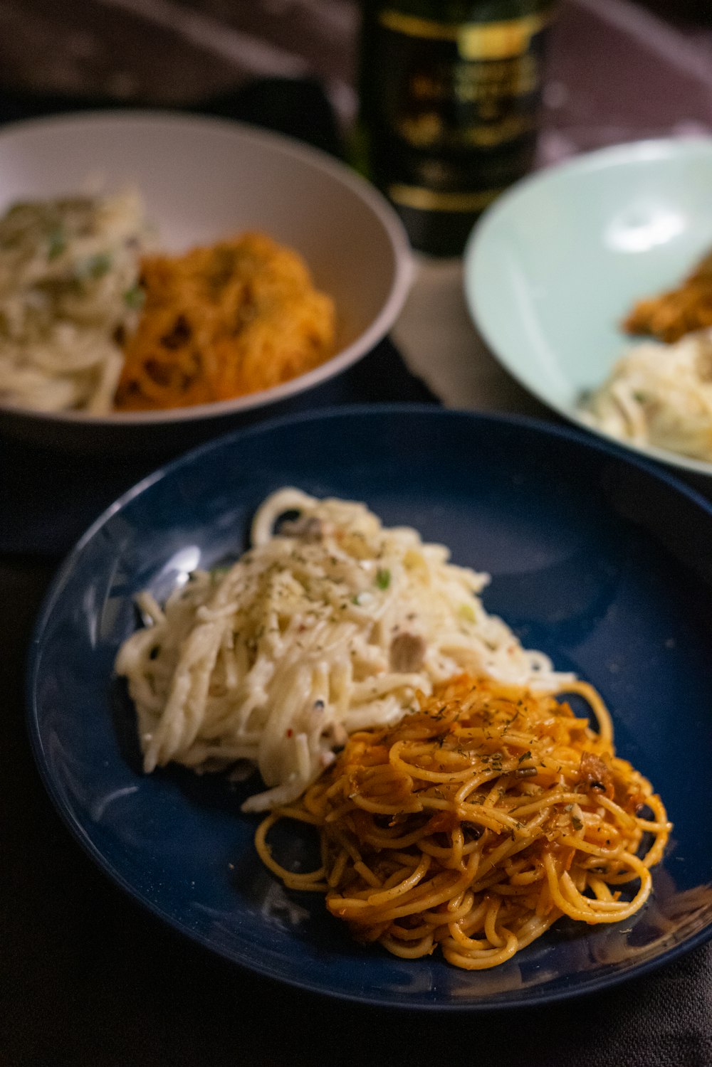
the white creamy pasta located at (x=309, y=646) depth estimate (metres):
0.49
